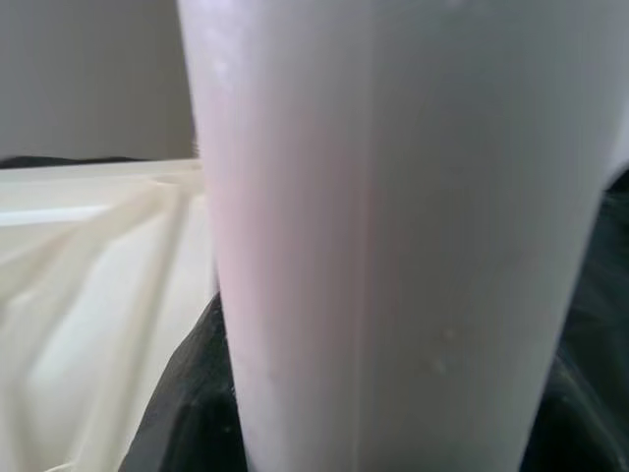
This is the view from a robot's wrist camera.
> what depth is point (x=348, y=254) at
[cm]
5.1 cm
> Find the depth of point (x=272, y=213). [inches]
2.1 in
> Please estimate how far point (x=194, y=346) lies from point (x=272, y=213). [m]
0.030 m
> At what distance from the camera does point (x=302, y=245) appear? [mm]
53 mm
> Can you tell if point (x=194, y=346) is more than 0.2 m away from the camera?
No
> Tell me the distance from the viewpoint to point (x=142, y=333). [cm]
27.2 cm
